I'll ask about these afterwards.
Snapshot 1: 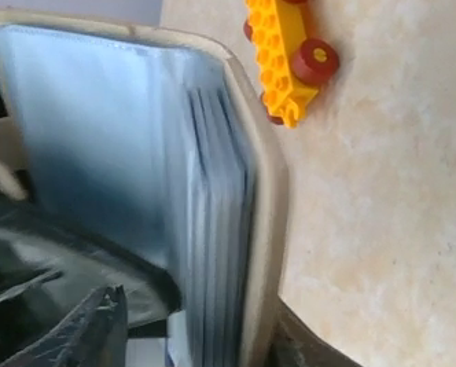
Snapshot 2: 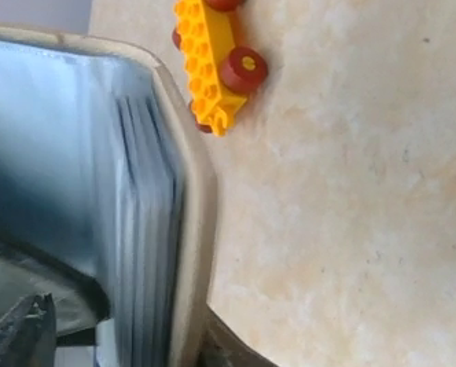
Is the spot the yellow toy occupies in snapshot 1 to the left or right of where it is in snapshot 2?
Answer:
right
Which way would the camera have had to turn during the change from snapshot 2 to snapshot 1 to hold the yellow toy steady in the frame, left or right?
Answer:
right
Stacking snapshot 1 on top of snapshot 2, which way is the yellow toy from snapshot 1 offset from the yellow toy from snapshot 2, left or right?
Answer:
right
